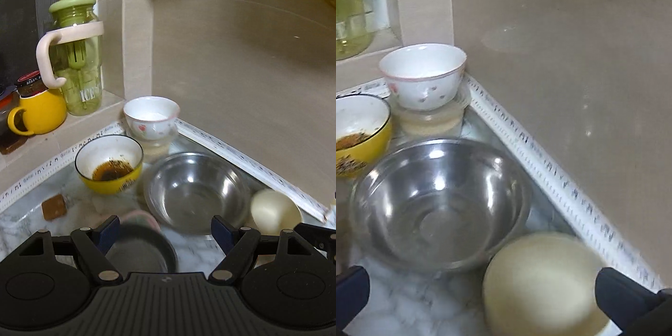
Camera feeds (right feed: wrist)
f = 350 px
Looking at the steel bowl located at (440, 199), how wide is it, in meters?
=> 0.181
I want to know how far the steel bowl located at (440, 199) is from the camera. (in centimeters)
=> 41.7
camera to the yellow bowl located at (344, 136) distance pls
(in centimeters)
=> 47.7
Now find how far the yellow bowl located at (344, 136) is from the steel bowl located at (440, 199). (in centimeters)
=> 18.4
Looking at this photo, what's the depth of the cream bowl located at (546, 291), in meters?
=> 0.328
